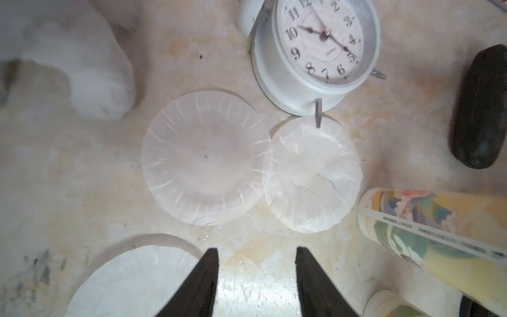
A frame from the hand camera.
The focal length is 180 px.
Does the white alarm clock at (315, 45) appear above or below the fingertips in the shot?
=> The white alarm clock at (315, 45) appears above the fingertips in the shot.
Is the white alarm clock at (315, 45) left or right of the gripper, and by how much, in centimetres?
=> Probably 5.3cm right.
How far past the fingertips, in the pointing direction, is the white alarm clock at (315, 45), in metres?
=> 0.120m or so.
